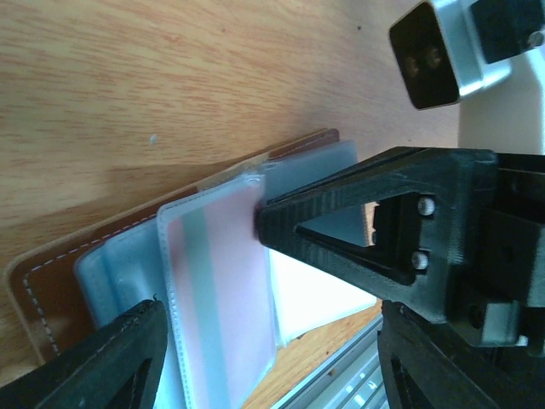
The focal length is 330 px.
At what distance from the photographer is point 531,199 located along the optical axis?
0.106 m

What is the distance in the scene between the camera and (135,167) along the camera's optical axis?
0.340 ft

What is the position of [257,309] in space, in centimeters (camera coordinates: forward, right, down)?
(14.3, -0.5, 4.6)

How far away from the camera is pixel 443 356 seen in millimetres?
62

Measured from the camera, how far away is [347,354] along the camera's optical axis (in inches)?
10.10

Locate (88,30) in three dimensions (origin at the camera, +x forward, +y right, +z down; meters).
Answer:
(0.088, -0.048, -0.046)

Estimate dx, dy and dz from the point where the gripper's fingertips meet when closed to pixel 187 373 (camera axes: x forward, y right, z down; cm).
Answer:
(1.5, -2.8, 2.4)

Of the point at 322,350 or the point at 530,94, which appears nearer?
the point at 530,94

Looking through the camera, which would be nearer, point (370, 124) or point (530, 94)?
point (530, 94)

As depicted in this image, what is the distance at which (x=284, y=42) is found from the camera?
14.7 centimetres

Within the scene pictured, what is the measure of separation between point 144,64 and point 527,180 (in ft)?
0.415

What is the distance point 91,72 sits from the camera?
0.090 m

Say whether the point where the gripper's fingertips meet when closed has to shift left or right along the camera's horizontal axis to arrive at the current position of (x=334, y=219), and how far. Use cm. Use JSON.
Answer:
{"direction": "right", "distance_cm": 2.9}

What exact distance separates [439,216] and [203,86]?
0.095m

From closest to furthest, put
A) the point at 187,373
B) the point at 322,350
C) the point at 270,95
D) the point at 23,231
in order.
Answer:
the point at 23,231
the point at 187,373
the point at 270,95
the point at 322,350

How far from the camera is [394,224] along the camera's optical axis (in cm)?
14.6

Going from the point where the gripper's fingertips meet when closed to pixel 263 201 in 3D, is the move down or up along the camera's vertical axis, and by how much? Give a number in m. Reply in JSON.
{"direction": "up", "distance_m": 0.034}

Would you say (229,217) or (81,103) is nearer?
(81,103)

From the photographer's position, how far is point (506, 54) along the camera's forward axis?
0.118m

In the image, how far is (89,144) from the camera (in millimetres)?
93

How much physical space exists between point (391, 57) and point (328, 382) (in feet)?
0.772

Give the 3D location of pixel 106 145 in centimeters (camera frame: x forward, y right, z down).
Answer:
(9.6, -4.7, -1.6)

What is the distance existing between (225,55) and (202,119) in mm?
26

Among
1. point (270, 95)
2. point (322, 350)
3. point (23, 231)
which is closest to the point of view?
point (23, 231)

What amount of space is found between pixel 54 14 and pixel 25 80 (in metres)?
0.018

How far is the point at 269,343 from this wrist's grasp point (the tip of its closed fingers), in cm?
6.6

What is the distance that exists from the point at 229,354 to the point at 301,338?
0.251ft
